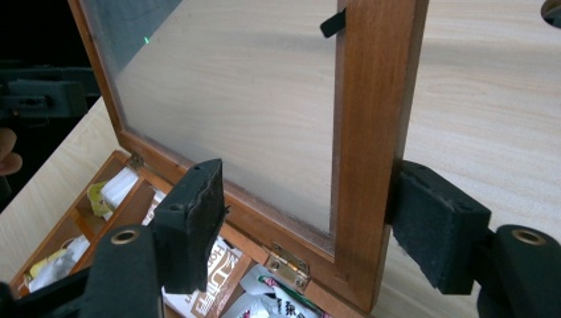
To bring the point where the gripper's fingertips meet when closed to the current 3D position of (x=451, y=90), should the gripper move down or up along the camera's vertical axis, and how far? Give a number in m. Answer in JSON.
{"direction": "up", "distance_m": 0.056}

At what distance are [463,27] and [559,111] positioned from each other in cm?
9.9

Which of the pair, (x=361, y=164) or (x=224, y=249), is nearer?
(x=361, y=164)

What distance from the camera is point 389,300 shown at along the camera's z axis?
0.530 ft

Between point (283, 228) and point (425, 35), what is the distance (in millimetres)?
209

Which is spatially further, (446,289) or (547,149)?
(547,149)

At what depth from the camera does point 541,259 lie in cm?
5.4

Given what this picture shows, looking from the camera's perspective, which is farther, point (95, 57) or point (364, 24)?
point (95, 57)

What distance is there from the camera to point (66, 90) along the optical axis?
193 millimetres

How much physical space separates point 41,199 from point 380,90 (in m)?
0.486

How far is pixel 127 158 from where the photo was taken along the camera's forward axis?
258mm

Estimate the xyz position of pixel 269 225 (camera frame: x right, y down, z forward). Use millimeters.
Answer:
(-6, 35, 149)

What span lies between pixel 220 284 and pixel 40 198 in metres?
0.379

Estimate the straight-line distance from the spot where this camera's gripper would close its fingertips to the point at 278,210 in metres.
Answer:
0.041

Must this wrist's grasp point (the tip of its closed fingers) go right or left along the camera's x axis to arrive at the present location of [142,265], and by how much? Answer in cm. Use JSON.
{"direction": "left", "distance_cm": 3.6}

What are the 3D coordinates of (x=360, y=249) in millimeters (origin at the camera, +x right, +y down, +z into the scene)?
(25, 28, 90)

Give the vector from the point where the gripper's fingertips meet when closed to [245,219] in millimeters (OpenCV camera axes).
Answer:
(-28, 27, 48)

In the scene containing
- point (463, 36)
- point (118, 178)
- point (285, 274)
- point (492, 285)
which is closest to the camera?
point (492, 285)

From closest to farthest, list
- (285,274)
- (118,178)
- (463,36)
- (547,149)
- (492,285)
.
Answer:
(492,285), (285,274), (547,149), (463,36), (118,178)

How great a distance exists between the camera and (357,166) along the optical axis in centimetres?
7.9

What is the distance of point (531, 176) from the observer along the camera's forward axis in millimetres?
161

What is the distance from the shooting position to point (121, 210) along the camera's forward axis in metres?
0.223

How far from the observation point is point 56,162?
43.1 cm

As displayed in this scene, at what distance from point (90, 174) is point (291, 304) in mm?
345

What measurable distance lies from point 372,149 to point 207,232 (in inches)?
2.00

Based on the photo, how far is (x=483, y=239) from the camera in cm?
6.3

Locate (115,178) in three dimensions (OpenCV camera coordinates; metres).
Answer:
(-0.146, 0.017, 0.255)
